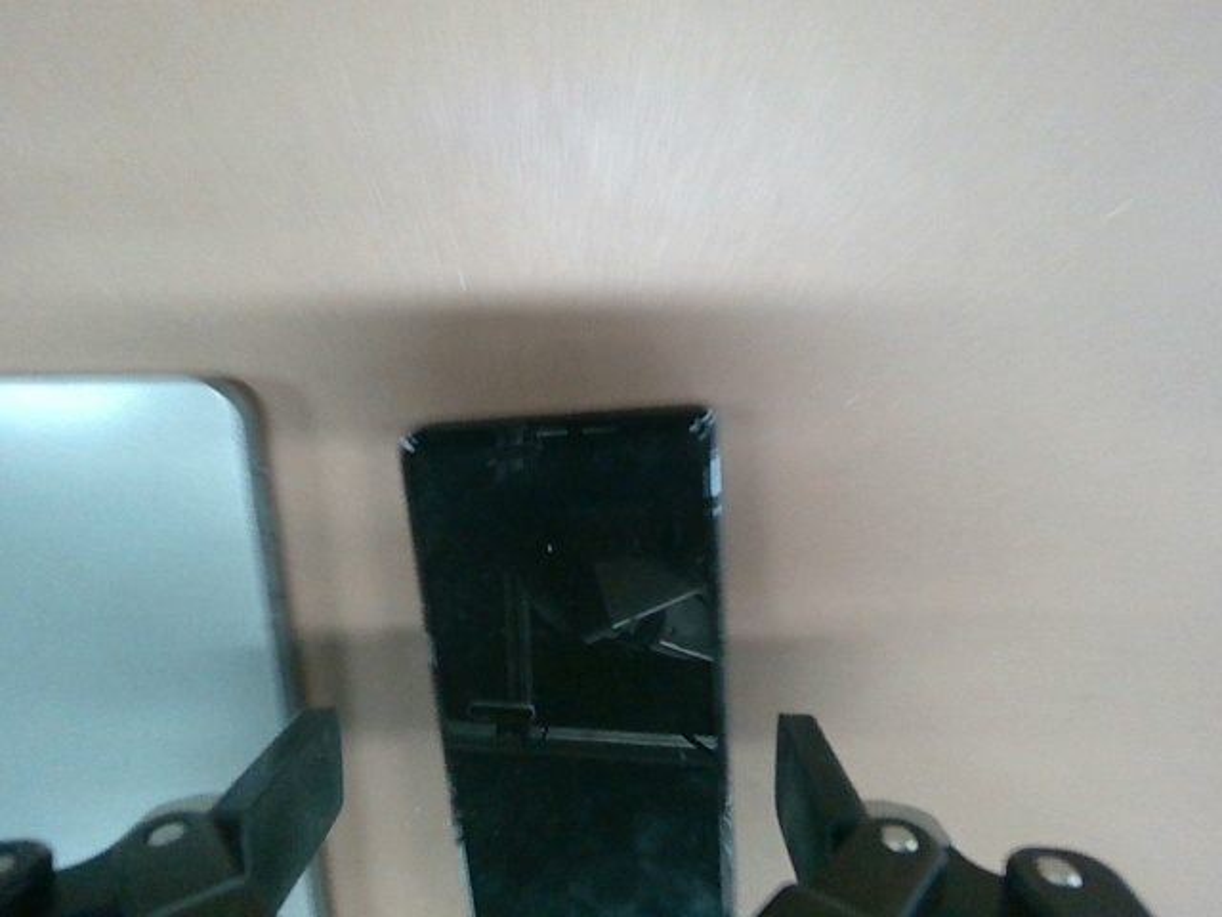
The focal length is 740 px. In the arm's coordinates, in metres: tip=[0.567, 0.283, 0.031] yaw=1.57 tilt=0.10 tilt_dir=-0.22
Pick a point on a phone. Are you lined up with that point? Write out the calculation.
Phone: at (575, 652)
Spot straight below the gripper: (570, 703)
Gap right in the picture ≈ 0.002 m
Gap up in the picture ≈ 0.014 m
Picture right, in the arm's axes = (cos(yaw), sin(yaw)) = (cos(1.57), sin(1.57)) = (0.001, 1.000)
Picture up, in the arm's axes = (-sin(yaw), cos(yaw)) = (-1.000, 0.001)
Move = gap right · picture right + gap up · picture up = 0.002 · (0.001, 1.000) + 0.014 · (-1.000, 0.001) = (-0.014, 0.002) m
Target = tip + move = (0.567, 0.283) + (-0.014, 0.002) = (0.553, 0.285) m
Distance to move = √((-0.014)² + 0.002²) = 0.014 m
Lined up (within 0.02 m)? 0.014 < 0.02, so yes
